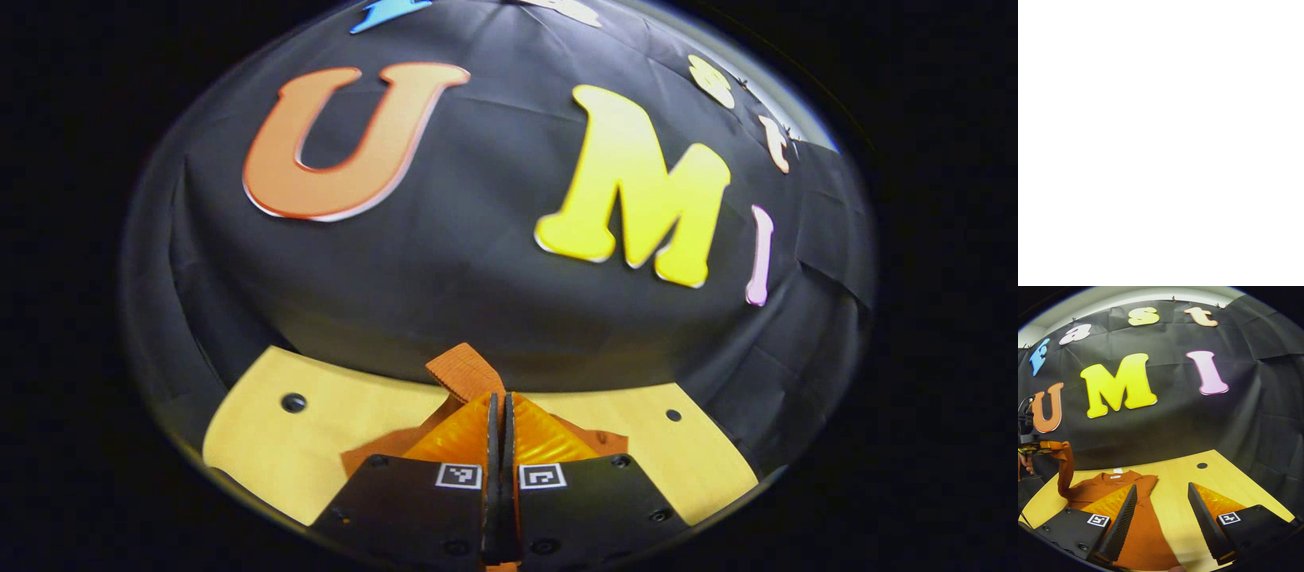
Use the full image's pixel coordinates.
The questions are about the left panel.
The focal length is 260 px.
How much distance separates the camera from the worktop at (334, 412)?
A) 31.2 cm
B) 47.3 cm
A)

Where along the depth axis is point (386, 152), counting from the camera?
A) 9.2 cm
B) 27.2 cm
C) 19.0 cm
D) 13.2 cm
B)

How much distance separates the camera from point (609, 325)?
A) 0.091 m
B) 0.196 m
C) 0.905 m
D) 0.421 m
D)

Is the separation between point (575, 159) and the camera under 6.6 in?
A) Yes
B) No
B)

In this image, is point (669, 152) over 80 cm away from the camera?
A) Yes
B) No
B)

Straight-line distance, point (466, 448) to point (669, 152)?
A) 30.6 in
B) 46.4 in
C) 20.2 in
C)

